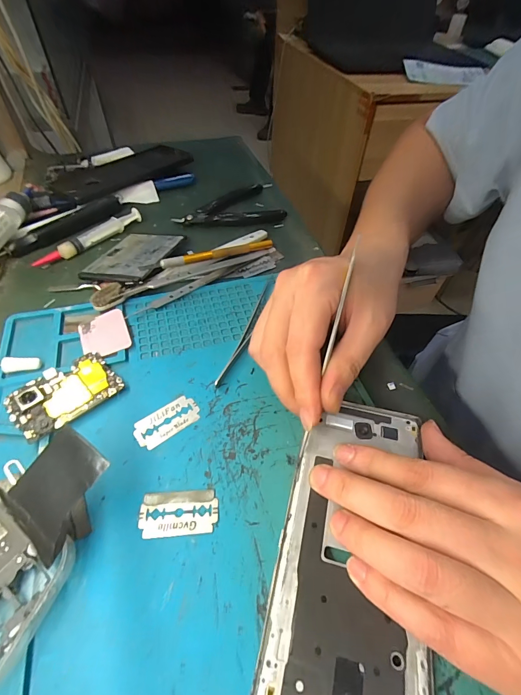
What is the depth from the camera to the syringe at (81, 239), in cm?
33.7
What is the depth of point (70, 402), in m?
0.221
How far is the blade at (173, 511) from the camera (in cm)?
18.5
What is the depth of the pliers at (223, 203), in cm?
39.0
